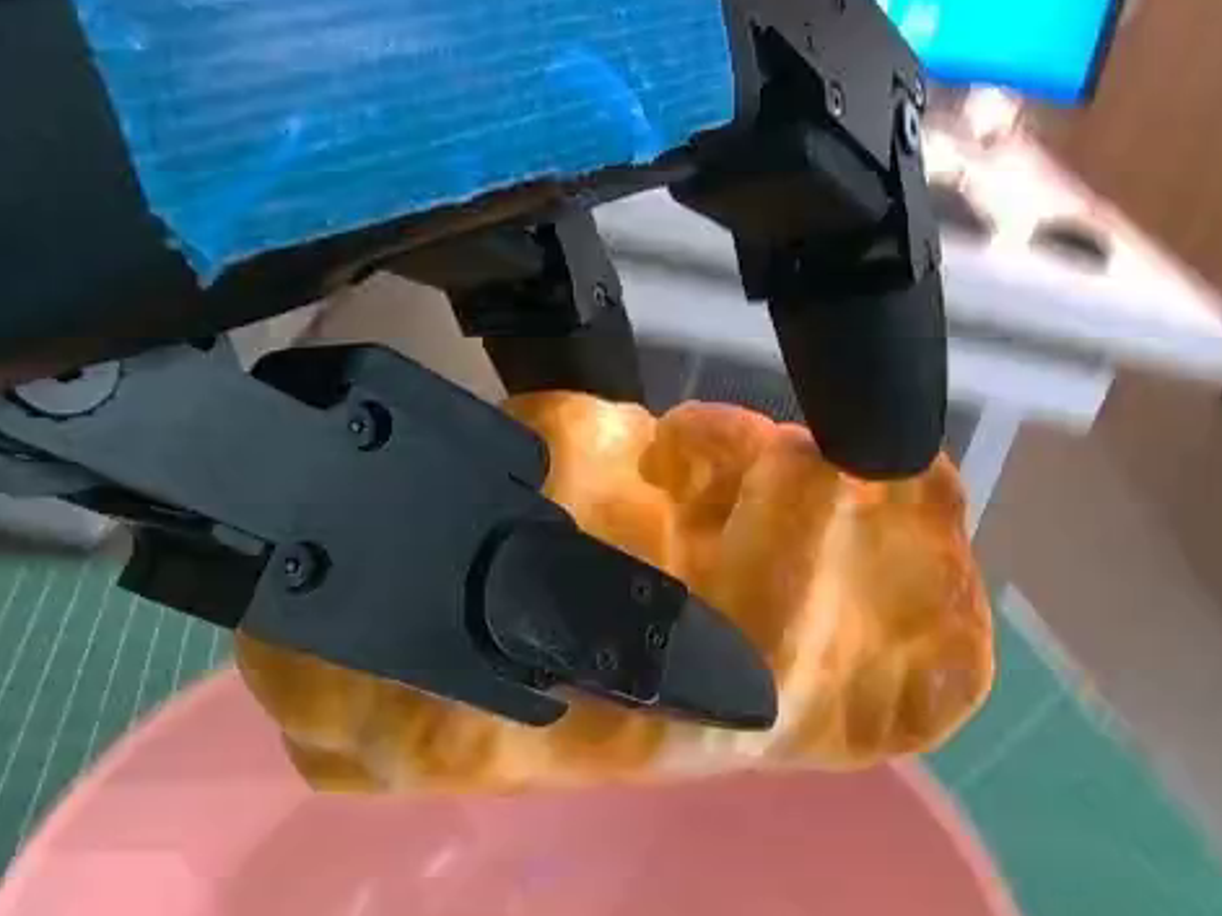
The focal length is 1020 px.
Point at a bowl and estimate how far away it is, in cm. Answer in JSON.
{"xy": [201, 899], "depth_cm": 21.0}
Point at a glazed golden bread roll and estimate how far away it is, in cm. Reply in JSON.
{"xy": [847, 577], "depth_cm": 15.0}
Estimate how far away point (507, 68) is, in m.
0.062
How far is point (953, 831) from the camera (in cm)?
24.1
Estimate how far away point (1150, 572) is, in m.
2.084
